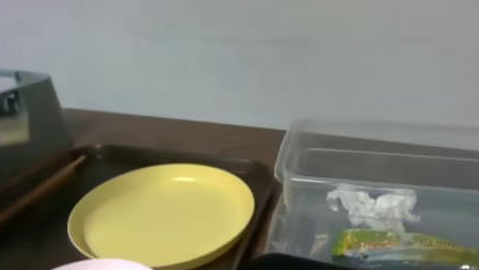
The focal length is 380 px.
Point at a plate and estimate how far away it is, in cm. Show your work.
Position in the image: (164, 217)
Endpoints: (69, 219), (250, 219)
Span in pixels = 250 - 69 = 181 px
Actual span: about 17.9 cm
Depth = focal length * actual span / span in pixels = 380 * 17.9 / 181 = 37.6 cm
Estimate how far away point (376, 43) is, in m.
0.521
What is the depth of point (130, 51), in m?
0.611
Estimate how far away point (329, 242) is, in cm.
36.2
